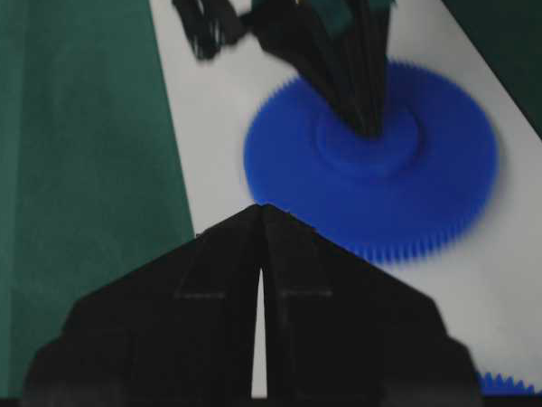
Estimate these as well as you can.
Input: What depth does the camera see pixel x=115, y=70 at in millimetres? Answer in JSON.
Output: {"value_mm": 439}
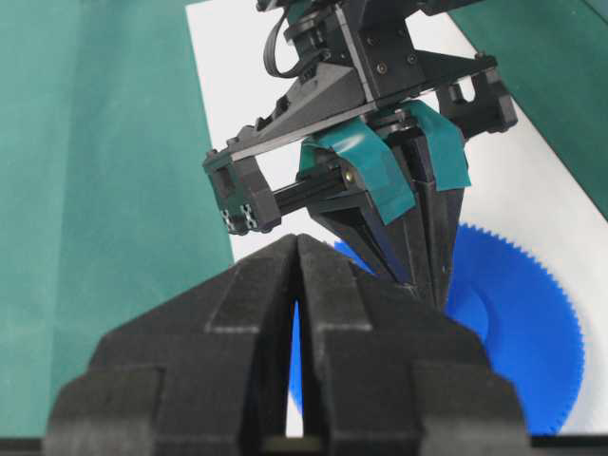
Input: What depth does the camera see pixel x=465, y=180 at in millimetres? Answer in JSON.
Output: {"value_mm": 247}
